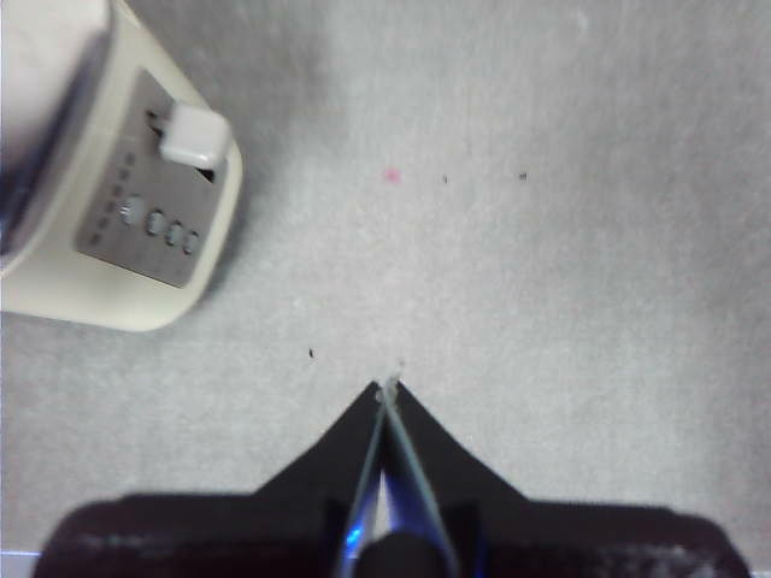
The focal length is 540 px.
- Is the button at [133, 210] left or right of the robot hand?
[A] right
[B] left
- [B] left
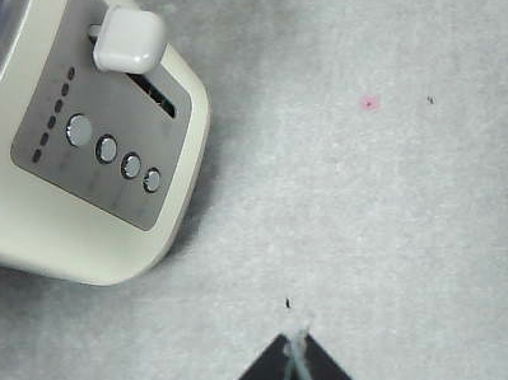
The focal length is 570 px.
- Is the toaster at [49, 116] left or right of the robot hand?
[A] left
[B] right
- [A] left
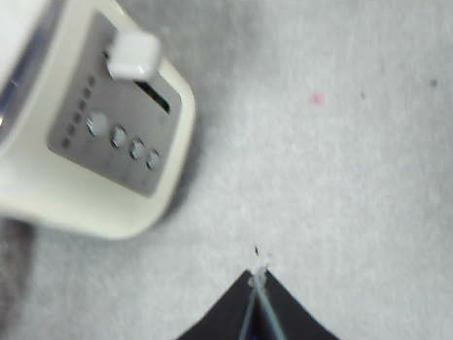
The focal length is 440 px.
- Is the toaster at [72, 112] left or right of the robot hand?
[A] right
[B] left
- [B] left
